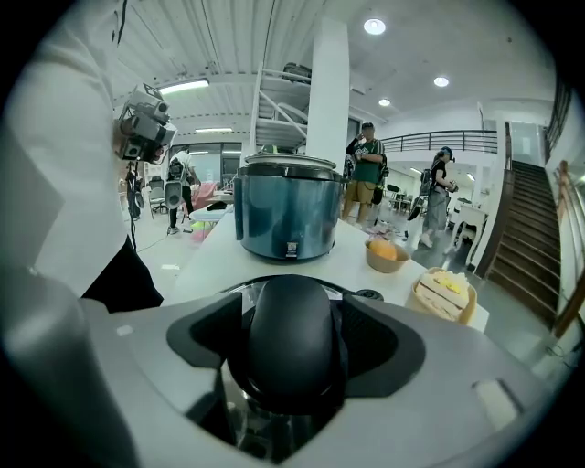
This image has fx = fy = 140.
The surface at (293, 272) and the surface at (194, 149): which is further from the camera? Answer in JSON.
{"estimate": "surface at (194, 149)"}
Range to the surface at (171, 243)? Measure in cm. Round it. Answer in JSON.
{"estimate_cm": 176}
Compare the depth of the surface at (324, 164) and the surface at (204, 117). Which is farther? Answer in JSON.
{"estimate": "surface at (204, 117)"}
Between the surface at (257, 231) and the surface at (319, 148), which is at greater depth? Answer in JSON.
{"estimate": "surface at (319, 148)"}
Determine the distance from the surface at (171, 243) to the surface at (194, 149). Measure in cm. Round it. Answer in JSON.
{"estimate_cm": 513}
